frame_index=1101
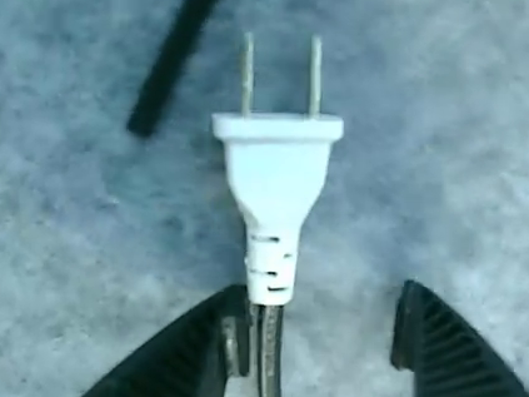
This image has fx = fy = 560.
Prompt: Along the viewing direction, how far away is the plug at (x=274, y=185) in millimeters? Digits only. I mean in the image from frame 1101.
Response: 102

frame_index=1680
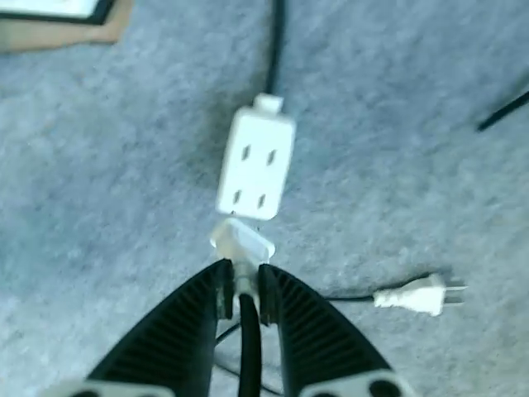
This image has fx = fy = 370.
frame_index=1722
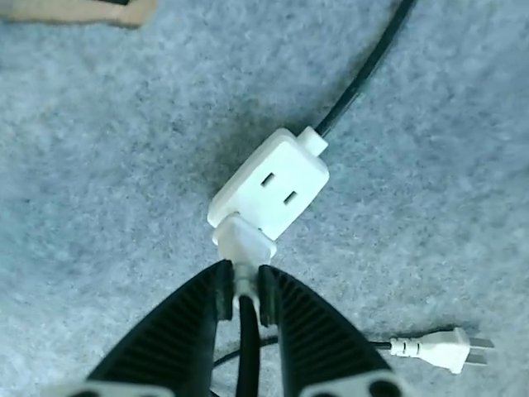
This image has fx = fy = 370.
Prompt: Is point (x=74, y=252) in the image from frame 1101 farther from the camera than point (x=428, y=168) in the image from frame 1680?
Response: No.

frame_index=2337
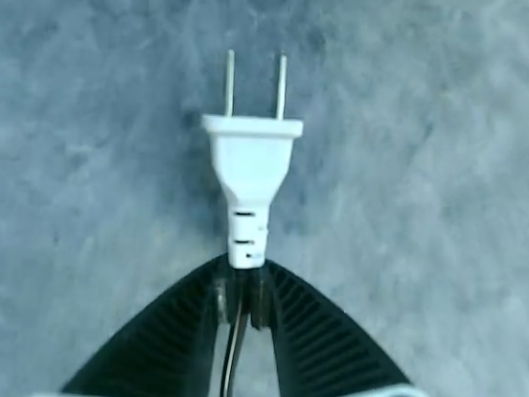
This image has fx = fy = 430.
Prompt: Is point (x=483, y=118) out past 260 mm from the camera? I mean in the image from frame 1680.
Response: No.

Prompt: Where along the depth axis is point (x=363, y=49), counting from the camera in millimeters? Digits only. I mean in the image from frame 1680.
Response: 171

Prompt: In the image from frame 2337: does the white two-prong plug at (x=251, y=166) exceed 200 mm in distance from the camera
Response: No.

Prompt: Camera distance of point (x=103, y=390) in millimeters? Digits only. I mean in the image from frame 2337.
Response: 80

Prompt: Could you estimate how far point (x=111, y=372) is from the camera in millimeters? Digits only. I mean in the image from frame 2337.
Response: 84

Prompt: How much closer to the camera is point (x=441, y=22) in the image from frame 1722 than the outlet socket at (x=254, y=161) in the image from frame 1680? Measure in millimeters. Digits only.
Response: 32

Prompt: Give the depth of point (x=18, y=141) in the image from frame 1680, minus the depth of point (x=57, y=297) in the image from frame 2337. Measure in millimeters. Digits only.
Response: 48

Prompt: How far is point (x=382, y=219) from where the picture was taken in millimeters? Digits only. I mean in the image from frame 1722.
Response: 175

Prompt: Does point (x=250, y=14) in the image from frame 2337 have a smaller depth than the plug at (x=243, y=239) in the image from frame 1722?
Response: Yes.

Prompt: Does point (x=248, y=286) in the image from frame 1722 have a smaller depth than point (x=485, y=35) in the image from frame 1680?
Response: Yes.

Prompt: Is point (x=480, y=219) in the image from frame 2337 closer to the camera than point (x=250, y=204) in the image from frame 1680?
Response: Yes.

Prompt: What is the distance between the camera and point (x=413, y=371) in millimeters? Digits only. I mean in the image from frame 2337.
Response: 142

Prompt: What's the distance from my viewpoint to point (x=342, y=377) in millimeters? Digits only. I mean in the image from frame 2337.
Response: 85

